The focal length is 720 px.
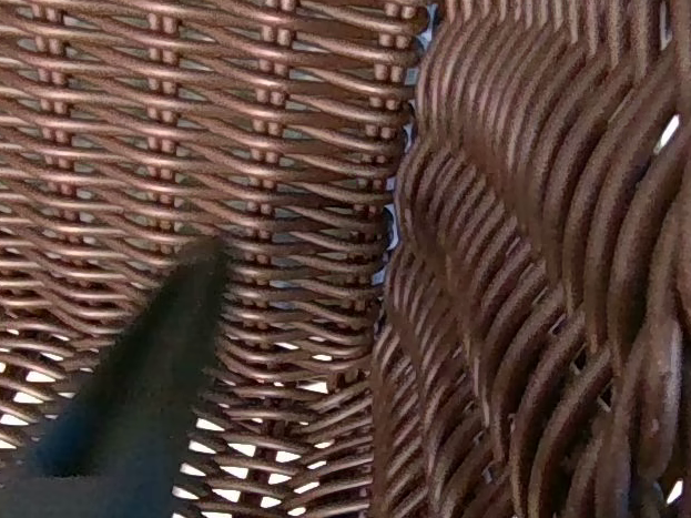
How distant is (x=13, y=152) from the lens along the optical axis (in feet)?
0.597

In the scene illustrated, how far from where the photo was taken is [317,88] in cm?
16.8

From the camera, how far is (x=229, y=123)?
172mm

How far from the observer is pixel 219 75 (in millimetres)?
168

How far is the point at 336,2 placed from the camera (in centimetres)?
16.1

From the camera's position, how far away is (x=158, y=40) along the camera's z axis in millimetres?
167
